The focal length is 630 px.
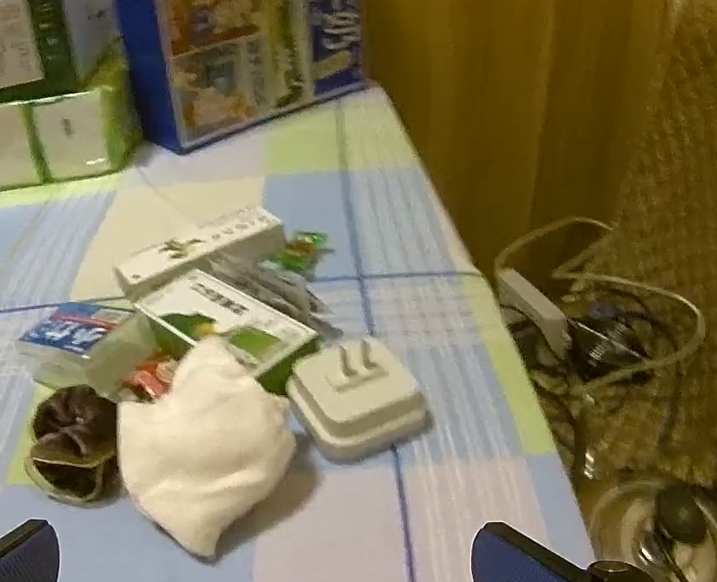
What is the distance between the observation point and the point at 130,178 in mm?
618

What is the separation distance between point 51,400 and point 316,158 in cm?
39.2

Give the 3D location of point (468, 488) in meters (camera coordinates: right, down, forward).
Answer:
(0.060, 0.102, 0.324)

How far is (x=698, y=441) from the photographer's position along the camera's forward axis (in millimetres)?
730

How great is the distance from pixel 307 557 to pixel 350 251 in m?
0.268

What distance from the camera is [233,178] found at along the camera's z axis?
60.5cm

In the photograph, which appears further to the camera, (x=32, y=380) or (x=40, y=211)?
(x=40, y=211)

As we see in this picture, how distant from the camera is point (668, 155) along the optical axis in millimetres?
805

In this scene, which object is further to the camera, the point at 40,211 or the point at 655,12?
the point at 655,12

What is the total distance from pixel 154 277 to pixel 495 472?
266 millimetres

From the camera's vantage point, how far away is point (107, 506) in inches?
12.08

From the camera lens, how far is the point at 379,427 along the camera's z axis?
33.8 cm

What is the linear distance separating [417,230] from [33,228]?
1.158ft

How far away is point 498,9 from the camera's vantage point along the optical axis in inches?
32.12

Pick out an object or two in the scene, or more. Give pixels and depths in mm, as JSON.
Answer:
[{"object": "white cloth", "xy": [202, 450], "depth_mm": 286}]

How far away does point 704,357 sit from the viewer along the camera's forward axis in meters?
0.737

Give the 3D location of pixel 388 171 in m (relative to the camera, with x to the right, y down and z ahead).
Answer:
(0.031, -0.115, 0.613)

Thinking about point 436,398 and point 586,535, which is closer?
point 586,535
